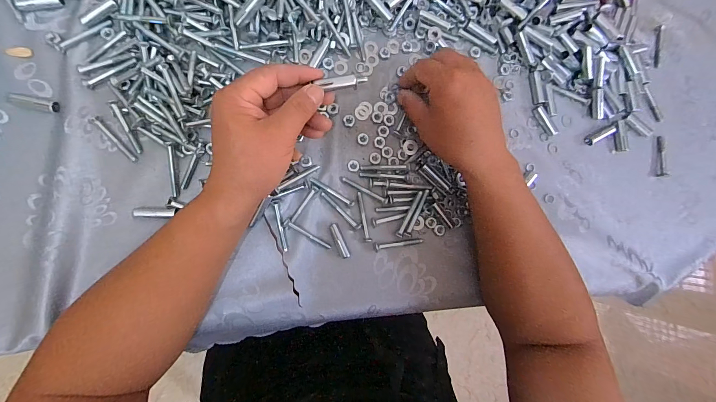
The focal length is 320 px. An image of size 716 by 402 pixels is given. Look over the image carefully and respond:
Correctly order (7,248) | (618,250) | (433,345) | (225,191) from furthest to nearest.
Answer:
1. (433,345)
2. (618,250)
3. (7,248)
4. (225,191)

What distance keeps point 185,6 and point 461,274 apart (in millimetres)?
417

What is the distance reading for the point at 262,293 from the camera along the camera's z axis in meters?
0.334

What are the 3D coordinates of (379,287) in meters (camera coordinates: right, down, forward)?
(0.024, 0.097, 0.357)

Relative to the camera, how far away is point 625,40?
0.414 metres

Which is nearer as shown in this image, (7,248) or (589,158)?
(7,248)

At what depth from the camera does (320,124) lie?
0.301 meters

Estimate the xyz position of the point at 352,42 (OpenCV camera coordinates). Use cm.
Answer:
(-0.6, -17.9, 36.1)

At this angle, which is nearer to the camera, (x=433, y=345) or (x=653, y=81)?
(x=653, y=81)

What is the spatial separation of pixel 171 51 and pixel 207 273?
9.01 inches

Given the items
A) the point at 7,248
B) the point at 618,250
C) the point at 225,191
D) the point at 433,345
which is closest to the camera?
the point at 225,191

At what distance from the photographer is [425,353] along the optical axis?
21.31 inches

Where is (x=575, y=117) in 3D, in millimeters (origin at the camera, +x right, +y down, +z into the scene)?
(276, -106, 405)

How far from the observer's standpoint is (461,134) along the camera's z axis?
0.294 metres

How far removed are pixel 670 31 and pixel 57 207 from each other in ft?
2.506

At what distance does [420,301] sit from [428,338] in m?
0.254

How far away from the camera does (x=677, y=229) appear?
0.418 meters

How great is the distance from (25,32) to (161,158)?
0.179 metres

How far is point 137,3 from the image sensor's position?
0.327 metres

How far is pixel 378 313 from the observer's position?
1.168 feet

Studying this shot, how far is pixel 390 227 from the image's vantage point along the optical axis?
35.6 cm

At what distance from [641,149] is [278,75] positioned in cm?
46.5
